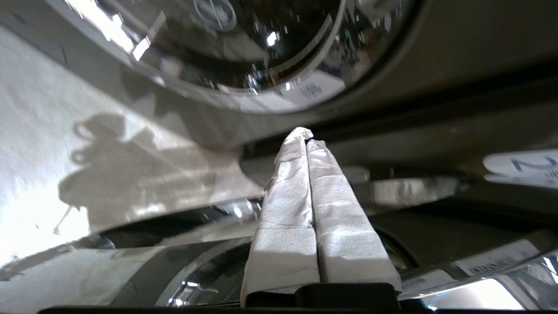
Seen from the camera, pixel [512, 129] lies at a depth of 35.1 cm.
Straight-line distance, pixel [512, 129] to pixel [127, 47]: 59.7 cm.
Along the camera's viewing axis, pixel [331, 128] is 54.7 cm out.
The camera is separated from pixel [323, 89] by 44.4 cm.
